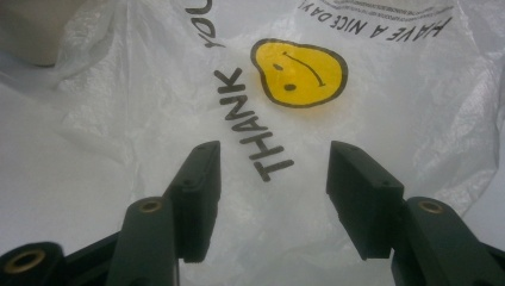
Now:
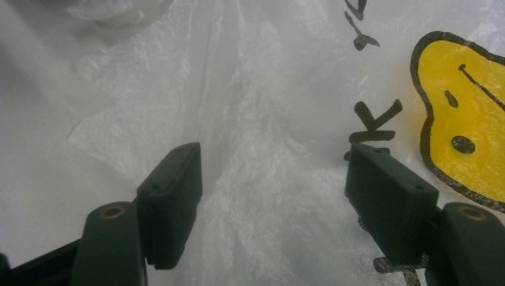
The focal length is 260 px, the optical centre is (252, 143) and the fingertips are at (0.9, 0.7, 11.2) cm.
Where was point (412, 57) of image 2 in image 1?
[251, 52]
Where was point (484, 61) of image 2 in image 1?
[296, 48]
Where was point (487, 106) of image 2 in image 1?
[302, 69]
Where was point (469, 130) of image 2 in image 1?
[293, 80]
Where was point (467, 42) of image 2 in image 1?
[284, 41]
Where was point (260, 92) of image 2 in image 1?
[163, 79]
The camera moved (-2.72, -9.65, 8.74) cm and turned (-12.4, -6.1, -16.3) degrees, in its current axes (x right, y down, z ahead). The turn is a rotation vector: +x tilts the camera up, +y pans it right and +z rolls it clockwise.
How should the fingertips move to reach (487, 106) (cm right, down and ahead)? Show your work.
Match in image 1: (302, 69)
Lens distortion: small
Without the rotation = (302, 69) rotated by (12.4, 6.1, 16.3) degrees = (367, 24)
Parallax in x = 367 - 487 = -120 px
Pixels from centre = 367 - 252 = 115 px
Depth = (focal length · move right - pixels from centre · move ahead) / parallax = (260 · (-2.72) - 115 · 8.74) / (-120) = (-707.2 - 1005.1) / (-120) = -1712.3 / (-120) = 14.3 cm
Right of the camera ≈ 13.1 cm
Down from the camera ≈ -2.0 cm
From the fingertips = (right, down, depth) - fingertips = (13.1, -2.0, 14.3) - (0.9, 0.7, 11.2) = (12.2, -2.7, 3.1) cm
Between the fingers? no
